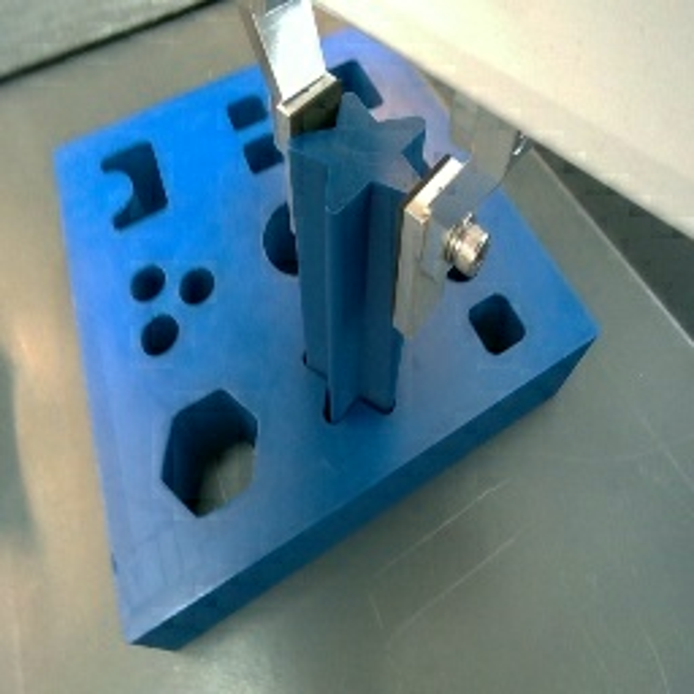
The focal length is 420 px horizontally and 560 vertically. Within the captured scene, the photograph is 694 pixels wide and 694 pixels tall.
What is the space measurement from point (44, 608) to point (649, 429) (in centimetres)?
32.0

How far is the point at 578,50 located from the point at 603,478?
20.3cm

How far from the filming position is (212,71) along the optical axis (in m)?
0.365

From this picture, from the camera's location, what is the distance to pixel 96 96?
1.174 feet

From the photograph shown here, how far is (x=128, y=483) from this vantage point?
0.576ft

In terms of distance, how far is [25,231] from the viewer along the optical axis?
0.983ft

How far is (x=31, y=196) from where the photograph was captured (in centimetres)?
31.3

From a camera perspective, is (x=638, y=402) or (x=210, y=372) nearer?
(x=210, y=372)

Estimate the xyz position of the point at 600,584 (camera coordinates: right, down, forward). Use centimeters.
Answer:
(12.5, 8.5, 20.1)

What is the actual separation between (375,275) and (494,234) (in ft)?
0.399

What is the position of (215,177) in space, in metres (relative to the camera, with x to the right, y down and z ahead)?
(-0.072, -0.073, 0.244)

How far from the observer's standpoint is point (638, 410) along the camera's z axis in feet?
0.766

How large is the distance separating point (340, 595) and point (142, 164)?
0.226 metres

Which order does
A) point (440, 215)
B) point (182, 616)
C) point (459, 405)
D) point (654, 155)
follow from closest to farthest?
point (654, 155)
point (440, 215)
point (182, 616)
point (459, 405)

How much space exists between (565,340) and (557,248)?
0.102 metres

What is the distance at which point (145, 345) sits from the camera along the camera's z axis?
206mm

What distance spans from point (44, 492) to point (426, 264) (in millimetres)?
229

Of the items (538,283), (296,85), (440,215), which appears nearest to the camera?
(440,215)

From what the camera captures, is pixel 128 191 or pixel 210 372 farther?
pixel 128 191

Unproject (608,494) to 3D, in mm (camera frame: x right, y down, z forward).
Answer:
(139, 57, 216)

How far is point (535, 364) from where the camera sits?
0.632 feet

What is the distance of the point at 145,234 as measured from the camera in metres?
0.229

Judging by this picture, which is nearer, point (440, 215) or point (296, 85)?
point (440, 215)
